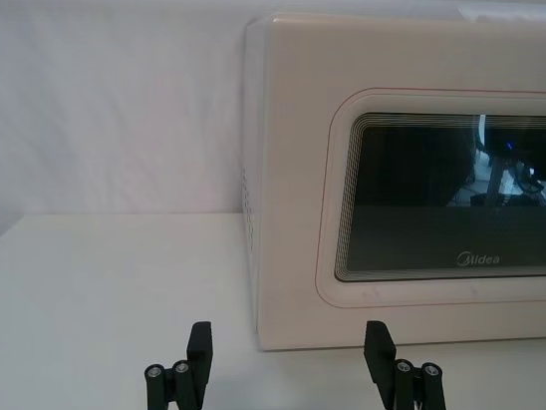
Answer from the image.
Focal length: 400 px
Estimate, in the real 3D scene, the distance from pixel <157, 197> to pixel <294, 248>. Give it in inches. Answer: About 13.9in
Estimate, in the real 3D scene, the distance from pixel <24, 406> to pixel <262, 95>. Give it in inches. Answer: About 10.5in
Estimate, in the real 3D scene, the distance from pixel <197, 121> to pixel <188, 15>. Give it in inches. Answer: About 5.2in
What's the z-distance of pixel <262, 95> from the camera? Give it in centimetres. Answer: About 23.9cm
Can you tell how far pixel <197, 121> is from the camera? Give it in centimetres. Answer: About 53.3cm
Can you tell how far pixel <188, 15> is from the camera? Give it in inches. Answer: About 18.7in
